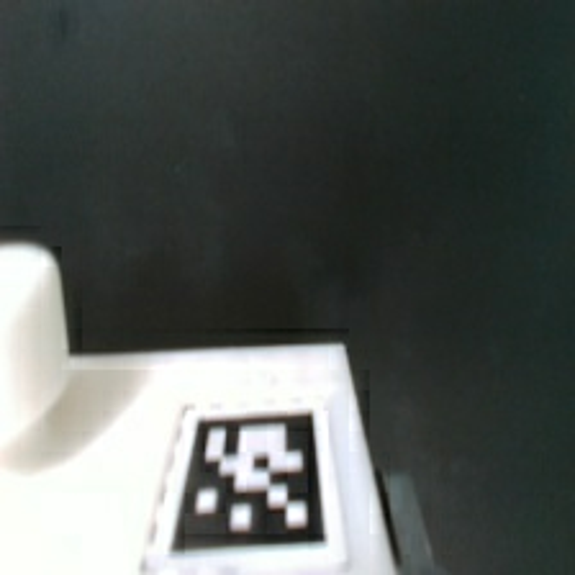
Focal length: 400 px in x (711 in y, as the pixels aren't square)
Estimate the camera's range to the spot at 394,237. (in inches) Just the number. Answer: 4.4
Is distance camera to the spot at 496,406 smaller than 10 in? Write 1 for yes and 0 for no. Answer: 1
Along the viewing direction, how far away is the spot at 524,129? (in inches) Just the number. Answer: 4.3
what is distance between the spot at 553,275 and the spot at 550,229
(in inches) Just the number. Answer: 0.3
